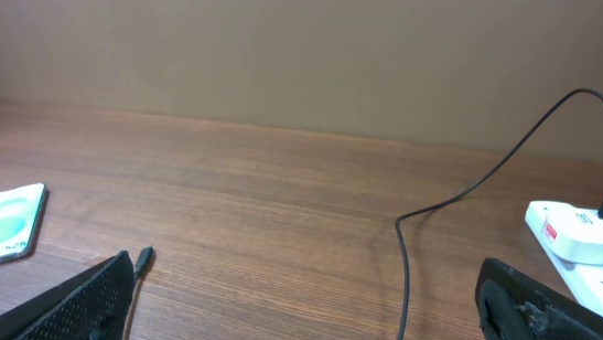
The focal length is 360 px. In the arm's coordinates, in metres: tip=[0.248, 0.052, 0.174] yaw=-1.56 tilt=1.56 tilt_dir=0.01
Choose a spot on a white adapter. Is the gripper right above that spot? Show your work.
White adapter: pixel (591, 245)
Going straight down, the gripper lands: below the image
Offset right in the image ≈ 0.247 m
Offset up in the image ≈ 0.170 m
Image right, in the arm's axes = (cos(yaw), sin(yaw)) = (cos(-1.56), sin(-1.56)) = (0.011, -1.000)
Image up, in the arm's axes = (-sin(yaw), cos(yaw)) = (1.000, 0.011)
Move = offset right × image right + offset up × image up = 0.247 × (0.011, -1.000) + 0.170 × (1.000, 0.011) = (0.173, -0.245) m
New position = tip + move = (0.248, 0.052) + (0.173, -0.245) = (0.421, -0.193) m
Distance to move = √(0.173² + (-0.245)²) = 0.300 m
Lined up (within 0.02 m)? 0.300 ≥ 0.02, so no
